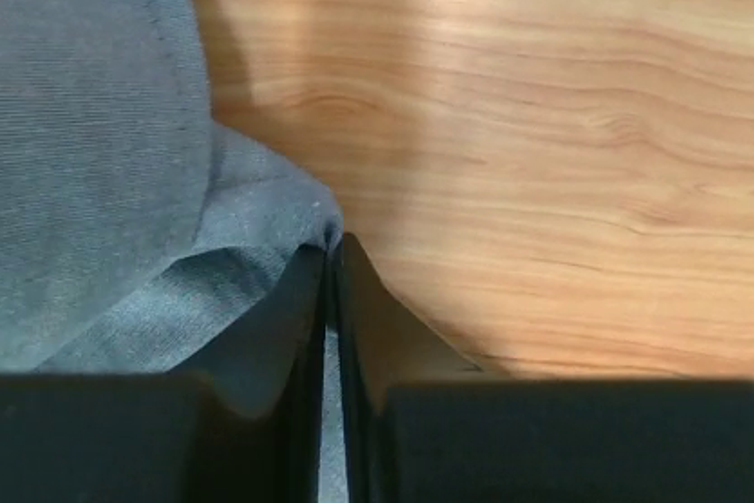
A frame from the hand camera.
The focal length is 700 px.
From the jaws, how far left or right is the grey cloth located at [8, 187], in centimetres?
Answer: Left by 4.9 cm.
